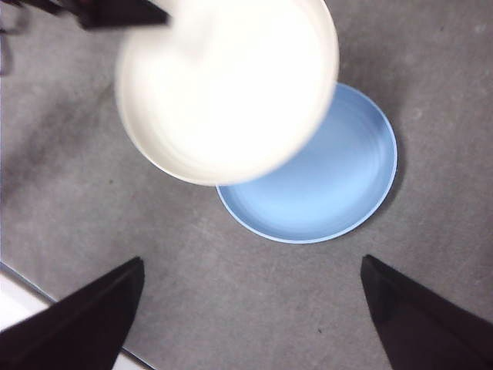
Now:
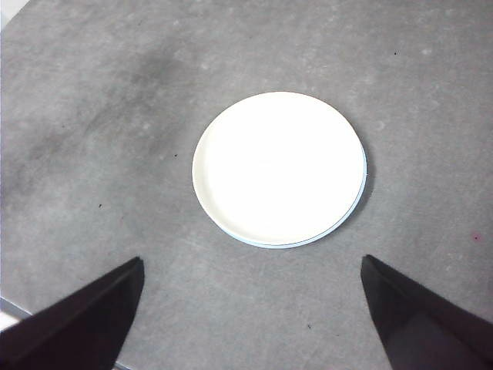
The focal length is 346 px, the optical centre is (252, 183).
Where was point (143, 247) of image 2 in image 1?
[153, 230]
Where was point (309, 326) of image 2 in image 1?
[319, 330]
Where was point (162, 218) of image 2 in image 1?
[173, 201]
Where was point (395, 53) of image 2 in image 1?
[442, 29]
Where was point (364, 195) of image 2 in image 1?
[391, 193]
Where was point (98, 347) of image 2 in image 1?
on the gripper
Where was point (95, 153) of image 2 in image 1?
[107, 124]
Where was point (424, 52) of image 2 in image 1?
[476, 29]
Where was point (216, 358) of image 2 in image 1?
[221, 353]
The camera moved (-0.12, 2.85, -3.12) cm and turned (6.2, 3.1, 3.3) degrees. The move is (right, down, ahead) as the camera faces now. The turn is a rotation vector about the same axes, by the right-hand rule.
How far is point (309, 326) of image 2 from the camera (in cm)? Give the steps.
Match in image 1: (319, 330)
Lens distortion: small
Corrected for the turn = (319, 330) rotated by (-6.2, -3.1, -3.3) degrees = (313, 371)
Parallax in y = 371 - 326 = 45 px
Pixels from centre = 371 - 183 = 188 px
Depth = (focal length · move down - pixels from centre · move ahead) / parallax = (346 · 2.85 - 188 · (-3.12)) / 45 = (986.1 - (-586.56)) / 45 = 1572.66 / 45 = 34.9 cm
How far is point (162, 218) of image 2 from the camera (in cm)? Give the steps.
Match in image 1: (173, 201)
Lens distortion: small
Corrected for the turn = (173, 201) rotated by (-6.2, -3.1, -3.3) degrees = (154, 245)
Parallax in y = 245 - 218 = 27 px
Pixels from centre = 245 - 183 = 62 px
Depth = (focal length · move down - pixels from centre · move ahead) / parallax = (346 · 2.85 - 62 · (-3.12)) / 27 = (986.1 - (-193.44)) / 27 = 1179.54 / 27 = 43.7 cm
